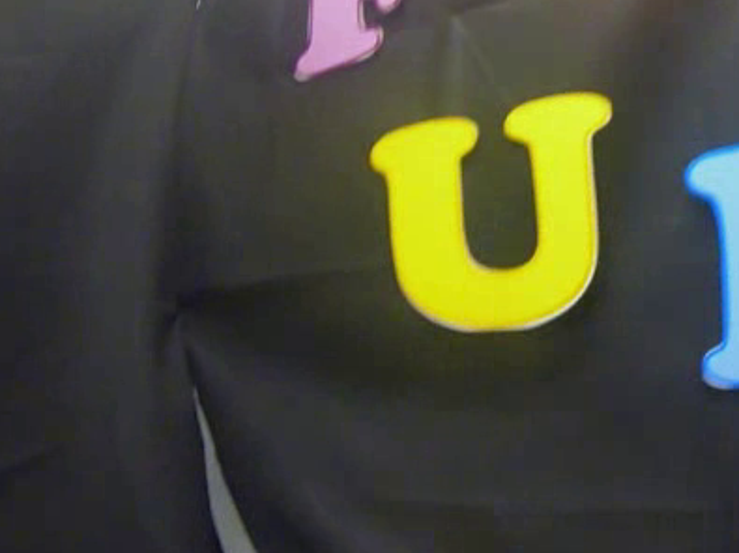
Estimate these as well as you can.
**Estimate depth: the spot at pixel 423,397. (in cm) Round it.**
Approximately 90 centimetres.

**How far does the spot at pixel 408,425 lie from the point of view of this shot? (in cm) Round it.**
Approximately 92 centimetres.

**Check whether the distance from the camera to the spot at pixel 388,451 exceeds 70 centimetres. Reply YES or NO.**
YES.

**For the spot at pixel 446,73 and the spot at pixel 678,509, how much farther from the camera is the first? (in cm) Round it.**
Approximately 24 centimetres.

